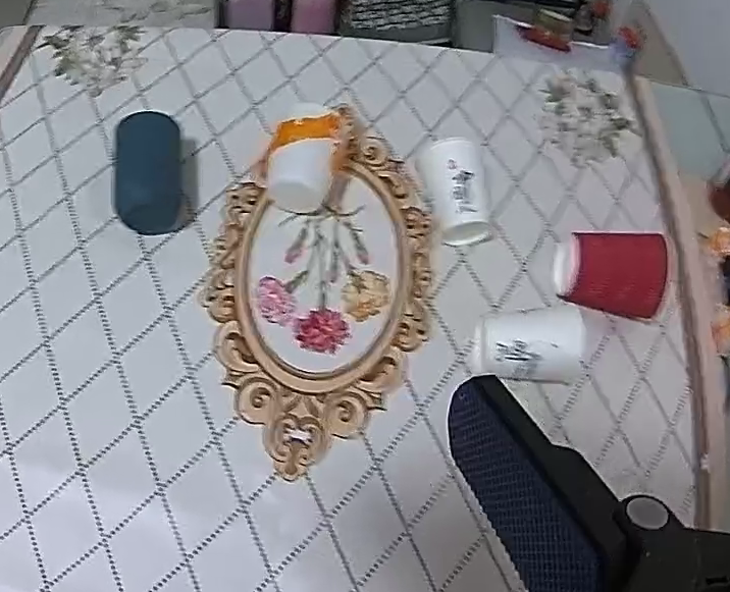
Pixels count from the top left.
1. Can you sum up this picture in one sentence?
Several cups and a dark blue cylindrical object lie on a surface with a diamond-and-flower pattern, with a black gripper reaching in from the corner.
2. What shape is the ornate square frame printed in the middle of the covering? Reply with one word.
Oval
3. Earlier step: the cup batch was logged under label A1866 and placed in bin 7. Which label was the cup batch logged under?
The cup batch was logged under label A1866.
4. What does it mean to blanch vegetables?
Boil briefly, then cool in ice water.
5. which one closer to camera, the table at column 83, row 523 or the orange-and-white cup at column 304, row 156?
table
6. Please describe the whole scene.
A pale covering with a diamond pattern and an ornate oval floral design has several cups and a dark, rounded cylinder lying on it. A black gripper part comes in from the lower right. Assorted items can be seen in the background past the far edge.
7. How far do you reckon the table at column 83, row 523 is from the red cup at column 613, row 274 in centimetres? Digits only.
53.1
